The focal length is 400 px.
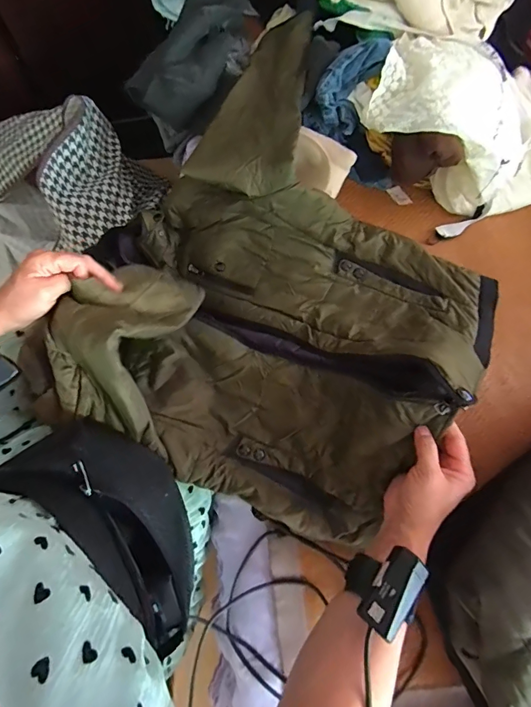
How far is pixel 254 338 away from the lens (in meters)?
0.59

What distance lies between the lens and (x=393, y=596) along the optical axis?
0.37 meters

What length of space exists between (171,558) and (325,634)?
163 millimetres

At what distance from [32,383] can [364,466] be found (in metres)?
0.42

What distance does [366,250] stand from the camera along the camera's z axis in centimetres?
60.7

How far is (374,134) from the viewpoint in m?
0.62

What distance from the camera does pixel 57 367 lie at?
47.7 centimetres

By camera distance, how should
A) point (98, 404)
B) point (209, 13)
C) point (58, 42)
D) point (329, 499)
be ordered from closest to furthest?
1. point (98, 404)
2. point (329, 499)
3. point (209, 13)
4. point (58, 42)

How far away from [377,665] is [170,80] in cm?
81.4

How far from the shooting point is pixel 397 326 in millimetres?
565

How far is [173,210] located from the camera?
2.167 feet

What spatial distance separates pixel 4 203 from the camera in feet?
3.18

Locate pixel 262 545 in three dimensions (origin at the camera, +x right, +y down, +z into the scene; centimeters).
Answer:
(-0.6, 25.2, 56.1)

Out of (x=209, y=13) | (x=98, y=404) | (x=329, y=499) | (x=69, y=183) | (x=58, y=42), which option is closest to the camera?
(x=98, y=404)

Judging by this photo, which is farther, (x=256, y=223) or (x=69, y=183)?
(x=69, y=183)

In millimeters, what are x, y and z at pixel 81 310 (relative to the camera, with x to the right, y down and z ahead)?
(-202, -48, 420)

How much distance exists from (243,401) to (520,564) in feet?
1.12

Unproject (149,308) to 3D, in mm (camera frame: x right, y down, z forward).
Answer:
(-144, -57, 480)

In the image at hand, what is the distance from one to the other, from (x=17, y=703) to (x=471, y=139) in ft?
2.32

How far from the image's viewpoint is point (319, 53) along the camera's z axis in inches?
23.90

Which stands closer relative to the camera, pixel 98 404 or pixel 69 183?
pixel 98 404

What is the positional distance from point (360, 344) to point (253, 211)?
10.25 inches
